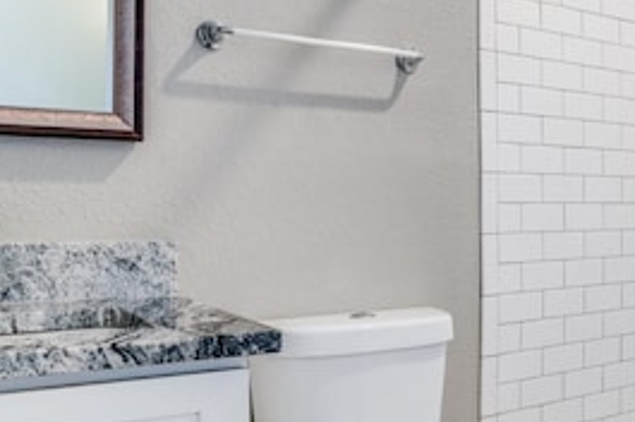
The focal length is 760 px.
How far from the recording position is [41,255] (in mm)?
1526

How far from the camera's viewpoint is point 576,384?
2022 millimetres

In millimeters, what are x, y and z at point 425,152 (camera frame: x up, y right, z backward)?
(143, 268, -1842)

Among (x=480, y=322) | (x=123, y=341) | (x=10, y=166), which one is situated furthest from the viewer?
(x=480, y=322)

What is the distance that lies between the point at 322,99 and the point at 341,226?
29 cm

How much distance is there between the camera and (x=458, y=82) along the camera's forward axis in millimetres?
1875

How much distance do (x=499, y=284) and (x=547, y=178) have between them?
12.7 inches

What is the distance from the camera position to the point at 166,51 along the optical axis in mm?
1626

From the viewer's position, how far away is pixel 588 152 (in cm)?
204

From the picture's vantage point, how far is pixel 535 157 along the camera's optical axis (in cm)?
196

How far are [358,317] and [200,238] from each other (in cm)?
36

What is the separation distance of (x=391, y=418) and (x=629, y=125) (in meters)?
1.16

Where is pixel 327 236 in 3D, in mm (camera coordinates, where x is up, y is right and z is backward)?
(-58, 31, -1747)

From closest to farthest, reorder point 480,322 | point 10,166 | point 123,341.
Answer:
point 123,341 < point 10,166 < point 480,322

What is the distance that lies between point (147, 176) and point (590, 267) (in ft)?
3.92

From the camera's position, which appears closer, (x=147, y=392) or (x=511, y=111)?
(x=147, y=392)

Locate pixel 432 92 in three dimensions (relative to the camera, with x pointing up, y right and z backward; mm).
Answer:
(289, 286, -1848)

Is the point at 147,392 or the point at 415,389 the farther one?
the point at 415,389

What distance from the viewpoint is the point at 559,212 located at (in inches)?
78.6

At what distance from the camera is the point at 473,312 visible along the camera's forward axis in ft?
6.22

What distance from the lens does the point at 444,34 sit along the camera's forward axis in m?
1.86

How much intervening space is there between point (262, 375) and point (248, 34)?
694 mm

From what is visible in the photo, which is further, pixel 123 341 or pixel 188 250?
pixel 188 250
